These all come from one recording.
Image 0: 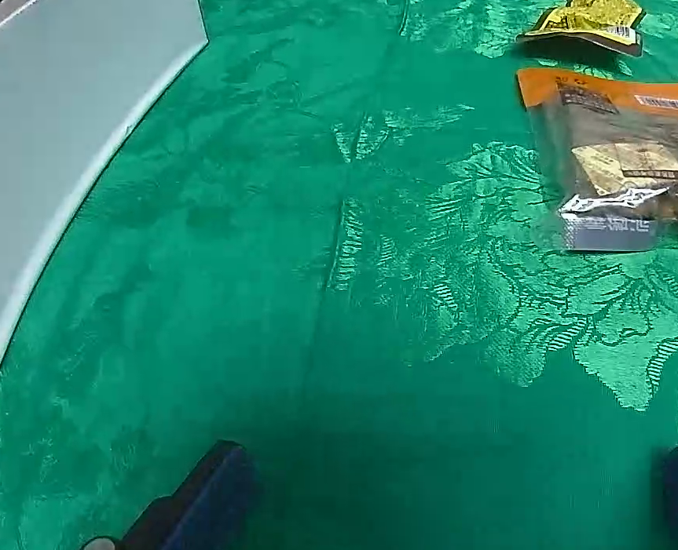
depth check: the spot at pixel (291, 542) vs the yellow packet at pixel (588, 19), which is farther The yellow packet at pixel (588, 19).
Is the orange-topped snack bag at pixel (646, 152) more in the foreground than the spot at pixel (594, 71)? Yes.
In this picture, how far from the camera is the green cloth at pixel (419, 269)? 6 inches.
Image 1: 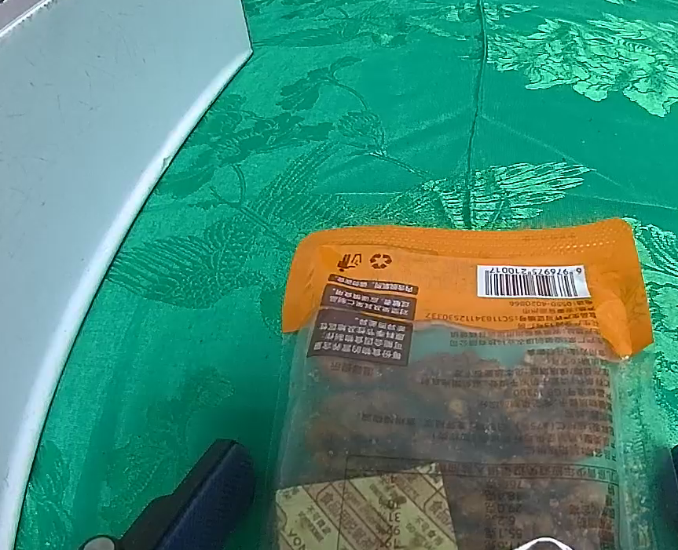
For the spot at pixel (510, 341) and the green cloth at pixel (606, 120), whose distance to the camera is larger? The green cloth at pixel (606, 120).
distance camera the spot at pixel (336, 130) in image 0 8 inches.
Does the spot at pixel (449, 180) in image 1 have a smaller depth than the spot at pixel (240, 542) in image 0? No.
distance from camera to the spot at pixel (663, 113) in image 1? 7 inches.
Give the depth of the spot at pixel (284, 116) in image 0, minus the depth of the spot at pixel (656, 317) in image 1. 4 inches.
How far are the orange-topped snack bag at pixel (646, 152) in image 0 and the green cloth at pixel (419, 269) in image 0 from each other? 4 inches.
